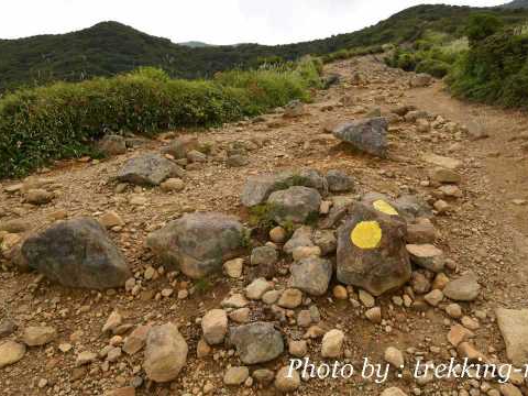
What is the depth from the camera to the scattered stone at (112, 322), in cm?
273.2
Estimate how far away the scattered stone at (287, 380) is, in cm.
221.2
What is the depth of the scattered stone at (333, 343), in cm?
238.7
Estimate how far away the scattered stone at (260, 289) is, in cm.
281.6
